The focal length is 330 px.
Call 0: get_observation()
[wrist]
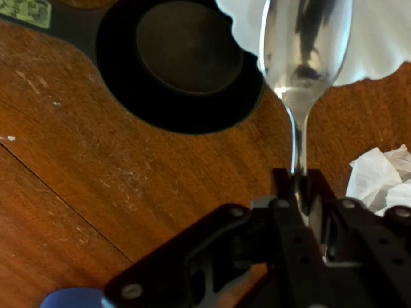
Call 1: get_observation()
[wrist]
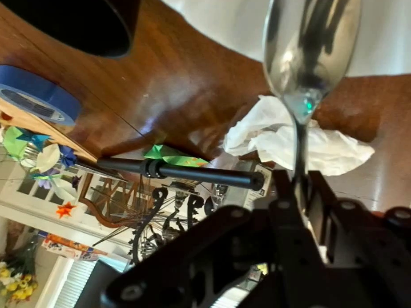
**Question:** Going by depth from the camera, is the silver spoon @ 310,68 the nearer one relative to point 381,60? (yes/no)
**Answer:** Yes

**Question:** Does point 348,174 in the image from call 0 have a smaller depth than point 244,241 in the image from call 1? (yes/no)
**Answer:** No

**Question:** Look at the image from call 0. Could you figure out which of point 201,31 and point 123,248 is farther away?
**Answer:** point 123,248

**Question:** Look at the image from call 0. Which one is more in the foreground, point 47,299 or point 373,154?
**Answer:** point 373,154

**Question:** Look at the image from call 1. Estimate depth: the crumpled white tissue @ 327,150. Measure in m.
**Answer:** 0.291

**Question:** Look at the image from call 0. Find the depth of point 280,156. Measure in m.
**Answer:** 0.259

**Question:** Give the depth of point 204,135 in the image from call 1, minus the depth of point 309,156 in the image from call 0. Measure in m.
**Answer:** 0.170

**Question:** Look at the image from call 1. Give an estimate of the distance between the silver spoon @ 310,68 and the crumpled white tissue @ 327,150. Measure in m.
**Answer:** 0.172

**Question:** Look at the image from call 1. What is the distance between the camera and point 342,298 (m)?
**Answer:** 0.076

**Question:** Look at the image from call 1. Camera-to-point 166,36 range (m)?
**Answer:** 0.250

